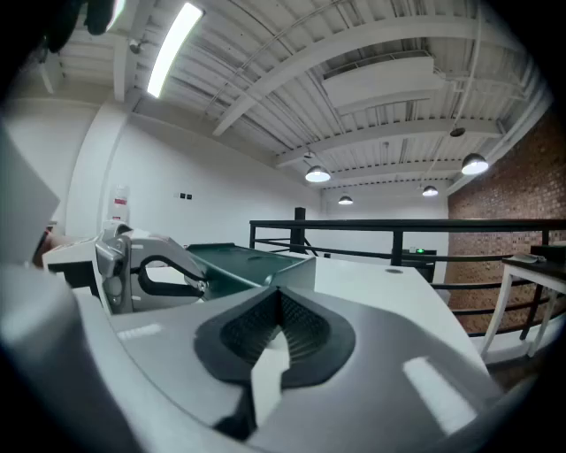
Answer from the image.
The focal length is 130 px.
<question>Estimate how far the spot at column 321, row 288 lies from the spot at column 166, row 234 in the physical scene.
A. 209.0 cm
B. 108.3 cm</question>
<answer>A.</answer>
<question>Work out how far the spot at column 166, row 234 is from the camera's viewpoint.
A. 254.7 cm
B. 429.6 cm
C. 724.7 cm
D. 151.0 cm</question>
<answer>D.</answer>
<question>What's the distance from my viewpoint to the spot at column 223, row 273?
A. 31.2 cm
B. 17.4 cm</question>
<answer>B.</answer>
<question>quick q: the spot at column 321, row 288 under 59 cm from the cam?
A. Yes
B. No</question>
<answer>A.</answer>
